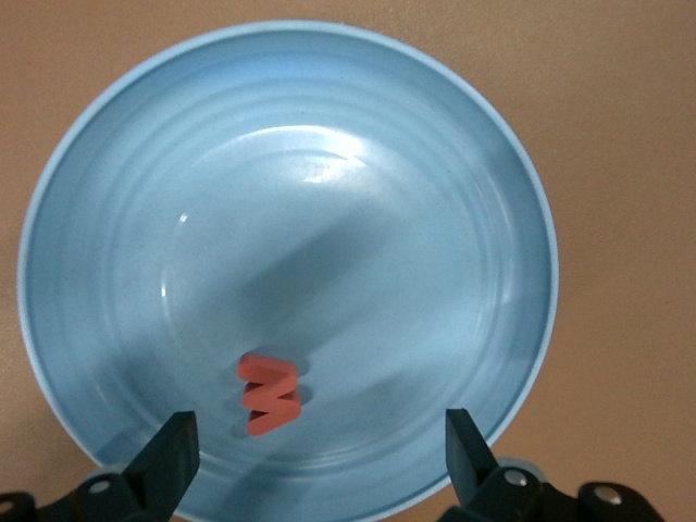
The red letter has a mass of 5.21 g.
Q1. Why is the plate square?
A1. The plate isn't square; it is round.

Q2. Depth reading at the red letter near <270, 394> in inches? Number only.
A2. 7.0

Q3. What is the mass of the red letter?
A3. The red letter has a mass of 5.21 g.

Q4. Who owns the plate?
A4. The photo doesn't show who owns the plate, so I can't tell.

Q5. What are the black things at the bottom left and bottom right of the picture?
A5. They are the fingers of the gripper.

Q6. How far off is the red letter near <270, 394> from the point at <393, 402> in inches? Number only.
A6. 2.2

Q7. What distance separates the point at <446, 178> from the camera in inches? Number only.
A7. 6.7

